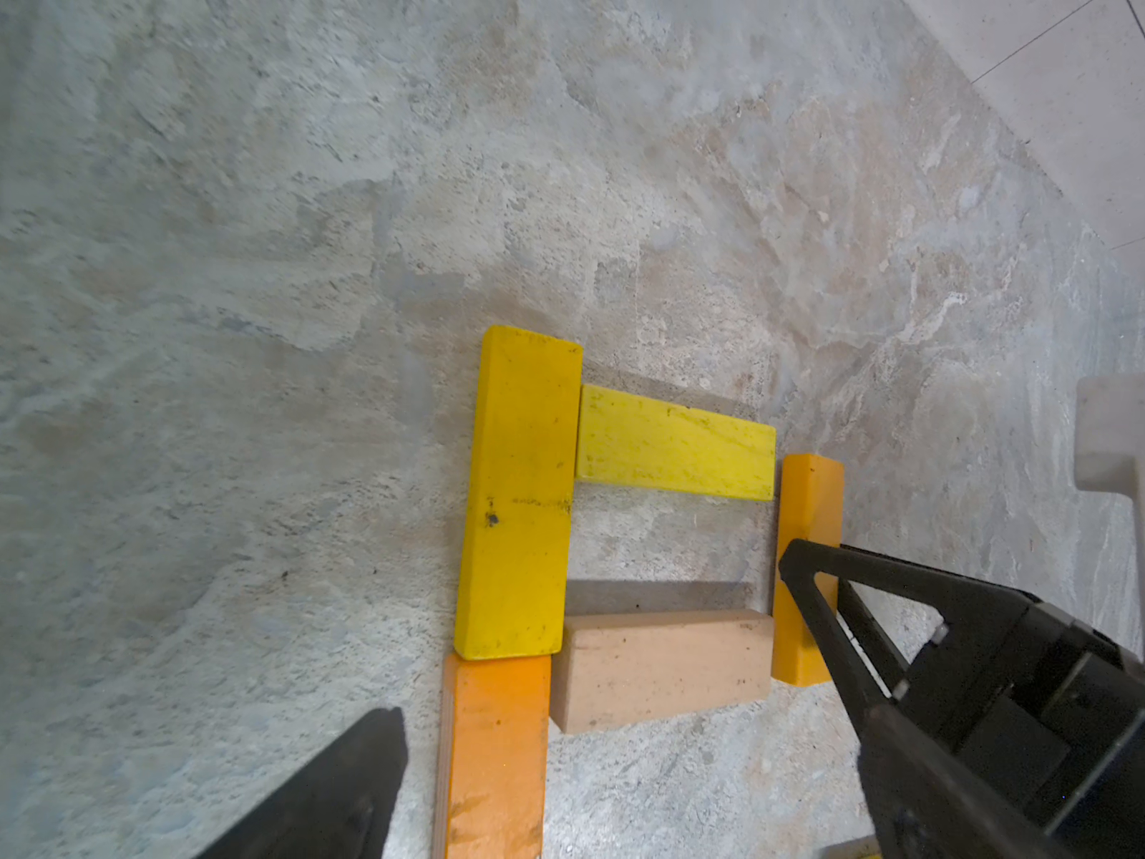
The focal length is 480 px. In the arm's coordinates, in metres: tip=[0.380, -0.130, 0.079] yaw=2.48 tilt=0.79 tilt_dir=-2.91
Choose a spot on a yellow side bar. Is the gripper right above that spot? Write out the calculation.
Yellow side bar: pixel (517, 490)
Where the gripper would land: (534, 656)
Error right in the picture ≈ -0.008 m
Error up in the picture ≈ 0.044 m
Picture right, in the arm's axes = (cos(yaw), sin(yaw)) = (cos(2.48), sin(2.48)) = (-0.789, 0.614)
Picture up, in the arm's axes = (-sin(yaw), cos(yaw)) = (-0.614, -0.789)
Move = error right · picture right + error up · picture up = -0.008 · (-0.789, 0.614) + 0.044 · (-0.614, -0.789) = (-0.021, -0.040) m
New position = tip + move = (0.380, -0.130) + (-0.021, -0.040) = (0.359, -0.170) m
Distance to move = √((-0.021)² + (-0.040)²) = 0.045 m
Lined up (within 0.02 m)? 0.045 ≥ 0.02, so no
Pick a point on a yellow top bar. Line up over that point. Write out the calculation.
Yellow top bar: pixel (674, 451)
Where the gripper would land: (534, 656)
Error right in the picture ≈ 0.047 m
Error up in the picture ≈ 0.058 m
Picture right, in the arm's axes = (cos(yaw), sin(yaw)) = (cos(2.48), sin(2.48)) = (-0.789, 0.614)
Picture up, in the arm's axes = (-sin(yaw), cos(yaw)) = (-0.614, -0.789)
Move = error right · picture right + error up · picture up = 0.047 · (-0.789, 0.614) + 0.058 · (-0.614, -0.789) = (-0.073, -0.017) m
New position = tip + move = (0.380, -0.130) + (-0.073, -0.017) = (0.307, -0.147) m
Distance to move = √((-0.073)² + (-0.017)²) = 0.075 m
Already lined up (within 0.02 m)? 0.075 ≥ 0.02, so no
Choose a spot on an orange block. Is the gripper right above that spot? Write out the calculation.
Orange block: pixel (811, 497)
Where the gripper would land: (534, 656)
Error right in the picture ≈ 0.119 m
Error up in the picture ≈ 0.044 m
Picture right, in the arm's axes = (cos(yaw), sin(yaw)) = (cos(2.48), sin(2.48)) = (-0.789, 0.614)
Picture up, in the arm's axes = (-sin(yaw), cos(yaw)) = (-0.614, -0.789)
Move = error right · picture right + error up · picture up = 0.119 · (-0.789, 0.614) + 0.044 · (-0.614, -0.789) = (-0.121, 0.038) m
New position = tip + move = (0.380, -0.130) + (-0.121, 0.038) = (0.259, -0.092) m
Distance to move = √((-0.121)² + 0.038²) = 0.127 m
Lined up (within 0.02 m)? 0.127 ≥ 0.02, so no
